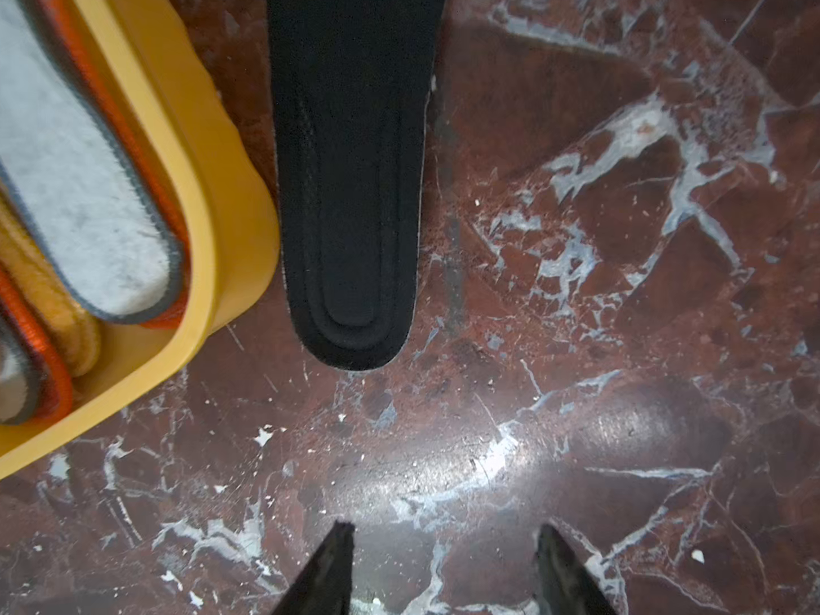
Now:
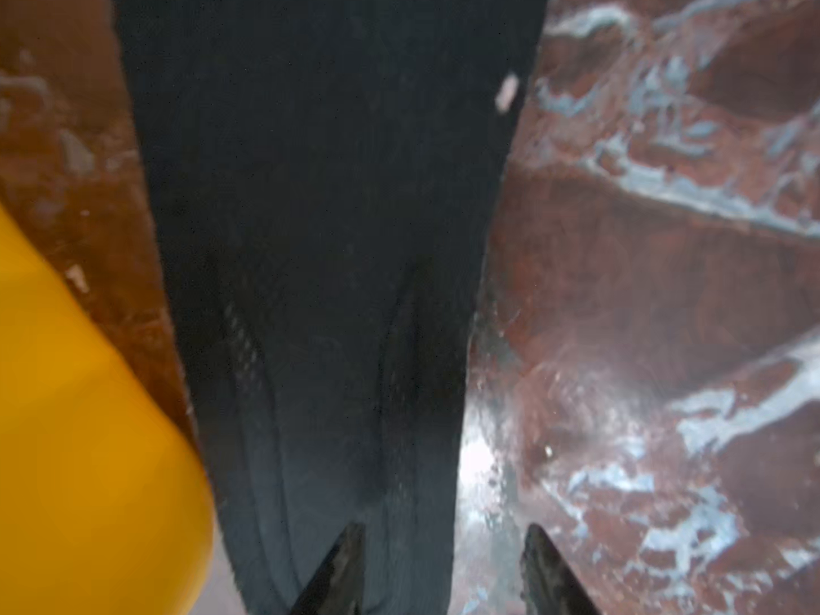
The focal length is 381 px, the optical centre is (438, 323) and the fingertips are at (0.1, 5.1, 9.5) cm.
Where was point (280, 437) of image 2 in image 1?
[321, 187]
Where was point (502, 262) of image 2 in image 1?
[448, 77]
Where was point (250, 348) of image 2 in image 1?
[310, 126]
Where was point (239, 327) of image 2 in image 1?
[305, 113]
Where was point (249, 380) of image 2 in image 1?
[308, 147]
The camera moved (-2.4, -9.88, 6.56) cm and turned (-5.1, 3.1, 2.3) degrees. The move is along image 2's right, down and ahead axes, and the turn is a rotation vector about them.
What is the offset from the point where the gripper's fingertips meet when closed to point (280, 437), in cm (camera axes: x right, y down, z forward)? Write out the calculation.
Match in image 1: (321, 187)
Lens distortion: small, but non-square pixels can throw off triangulation
Depth ≈ 10.1 cm
Right of the camera ≈ -4.2 cm
Down from the camera ≈ 2.8 cm
Offset = (right, down, depth) − fingertips = (-4.2, 2.8, 10.1) − (0.1, 5.1, 9.5) = (-4.3, -2.3, 0.6) cm
Between the fingers? maybe
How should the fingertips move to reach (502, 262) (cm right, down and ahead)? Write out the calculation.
Match in image 1: (448, 77)
Lens distortion: small, but non-square pixels can throw off triangulation
Depth ≈ 8.7 cm
Right of the camera = (x − centre x) × depth ÷ focal length = (502 − 438) × 8.7 ÷ 381 = 1.5 cm
Down from the camera = (y − centre y) × depth ÷ focal length = (262 − 323) × 8.7 ÷ 381 = -1.4 cm
Offset = (right, down, depth) − fingertips = (1.5, -1.4, 8.7) − (0.1, 5.1, 9.5) = (1.4, -6.5, -0.8) cm
Between the fingers? no
